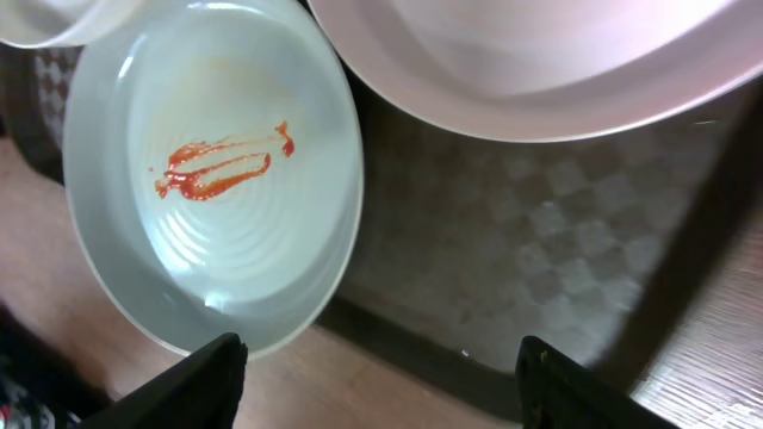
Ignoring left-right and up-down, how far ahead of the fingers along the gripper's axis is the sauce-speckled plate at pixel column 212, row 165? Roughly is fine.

12 cm from the fingertips.

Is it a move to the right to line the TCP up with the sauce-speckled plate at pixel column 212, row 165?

no

